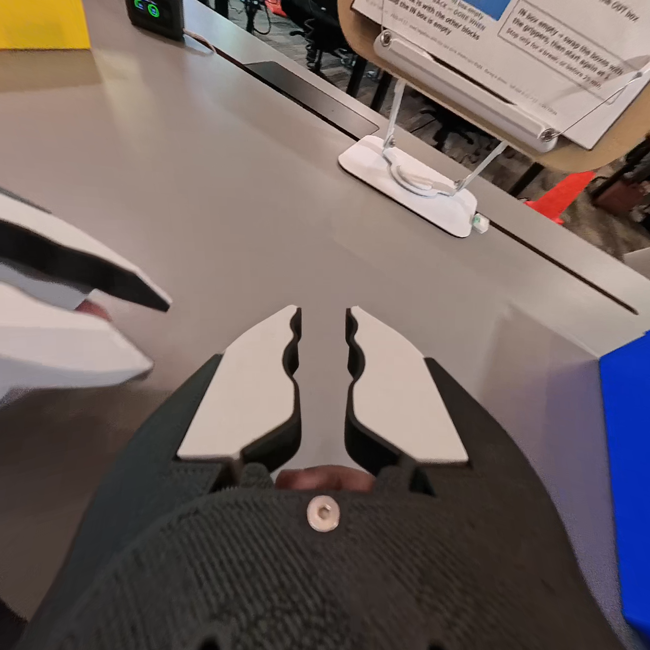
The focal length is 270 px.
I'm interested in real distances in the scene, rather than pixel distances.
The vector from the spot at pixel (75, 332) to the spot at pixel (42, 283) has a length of 6.1 cm.
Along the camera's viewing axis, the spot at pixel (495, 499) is 5.7 cm out.
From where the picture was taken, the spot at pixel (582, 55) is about 25.0 cm away.
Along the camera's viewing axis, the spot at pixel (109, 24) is 41.0 cm out.
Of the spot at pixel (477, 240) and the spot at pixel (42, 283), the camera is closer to the spot at pixel (42, 283).
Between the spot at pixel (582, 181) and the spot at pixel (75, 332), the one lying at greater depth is the spot at pixel (582, 181).
